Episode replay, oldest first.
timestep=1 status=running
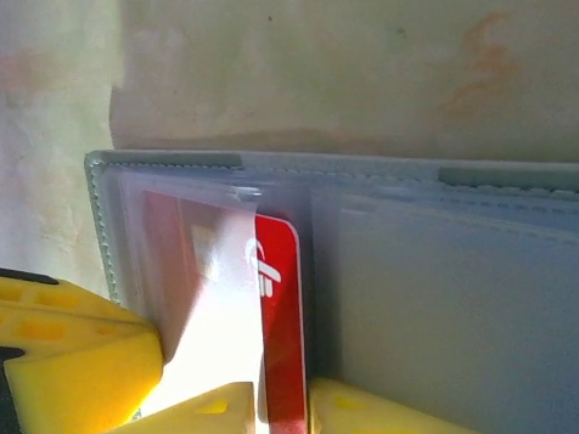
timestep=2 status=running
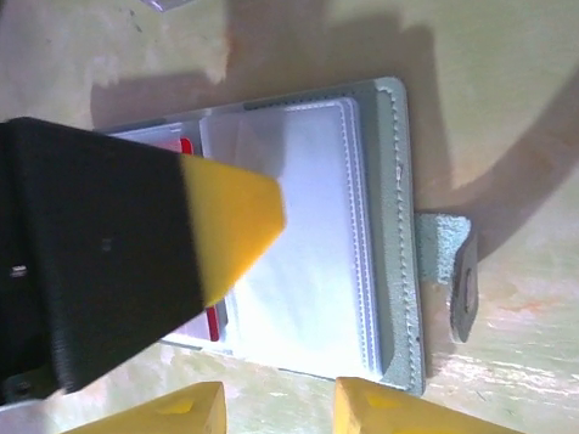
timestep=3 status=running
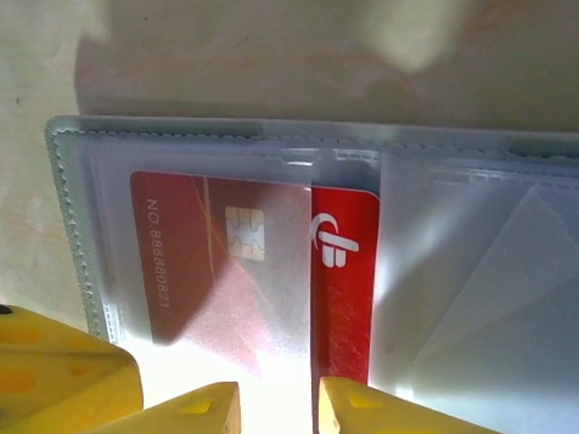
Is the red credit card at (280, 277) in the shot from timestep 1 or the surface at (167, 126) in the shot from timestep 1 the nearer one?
The red credit card at (280, 277) in the shot from timestep 1

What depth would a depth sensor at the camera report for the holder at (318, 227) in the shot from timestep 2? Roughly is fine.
About 16 centimeters

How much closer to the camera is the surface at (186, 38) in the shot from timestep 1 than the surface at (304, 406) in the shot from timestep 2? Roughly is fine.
9 centimeters

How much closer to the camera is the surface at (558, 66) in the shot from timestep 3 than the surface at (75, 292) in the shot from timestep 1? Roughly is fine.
6 centimeters

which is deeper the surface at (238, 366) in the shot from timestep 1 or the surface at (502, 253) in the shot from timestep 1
The surface at (238, 366) in the shot from timestep 1

